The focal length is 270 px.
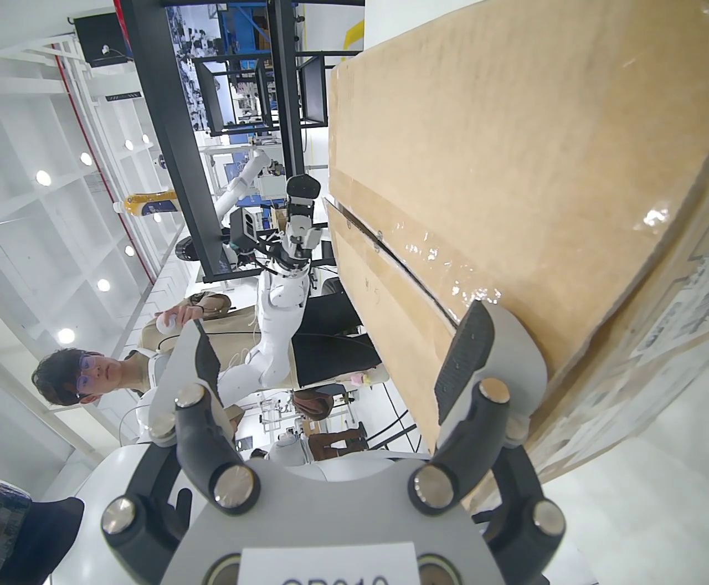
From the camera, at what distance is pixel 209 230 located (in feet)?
2.964

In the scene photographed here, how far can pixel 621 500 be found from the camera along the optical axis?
205 millimetres

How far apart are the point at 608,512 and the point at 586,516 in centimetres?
3.1

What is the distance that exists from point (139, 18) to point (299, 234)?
0.665m

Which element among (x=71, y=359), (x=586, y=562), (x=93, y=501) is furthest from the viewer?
(x=71, y=359)

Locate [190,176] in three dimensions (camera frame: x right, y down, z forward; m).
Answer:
(-0.475, -0.353, 0.786)

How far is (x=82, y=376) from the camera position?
0.851 meters

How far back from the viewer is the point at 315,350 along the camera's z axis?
2.918 ft

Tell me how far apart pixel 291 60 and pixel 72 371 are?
1.146m

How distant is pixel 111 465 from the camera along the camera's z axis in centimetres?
42.2

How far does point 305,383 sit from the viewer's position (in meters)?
0.891

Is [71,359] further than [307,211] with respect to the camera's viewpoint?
Yes

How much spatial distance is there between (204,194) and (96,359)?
674 millimetres

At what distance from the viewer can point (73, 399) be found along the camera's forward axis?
84.8 cm

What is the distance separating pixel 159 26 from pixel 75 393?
1144 mm

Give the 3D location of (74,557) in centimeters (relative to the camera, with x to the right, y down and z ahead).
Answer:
(-36.1, 34.4, 30.9)

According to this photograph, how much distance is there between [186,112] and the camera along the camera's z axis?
0.829m

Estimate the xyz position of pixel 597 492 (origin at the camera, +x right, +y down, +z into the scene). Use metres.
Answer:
(0.226, 0.178, 0.226)

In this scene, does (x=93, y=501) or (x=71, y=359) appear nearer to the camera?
(x=93, y=501)

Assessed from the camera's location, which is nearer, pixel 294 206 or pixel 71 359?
pixel 294 206

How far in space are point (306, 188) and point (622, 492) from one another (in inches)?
20.80

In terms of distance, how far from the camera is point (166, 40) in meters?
0.709

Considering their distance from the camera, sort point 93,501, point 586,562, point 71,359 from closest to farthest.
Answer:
point 586,562
point 93,501
point 71,359
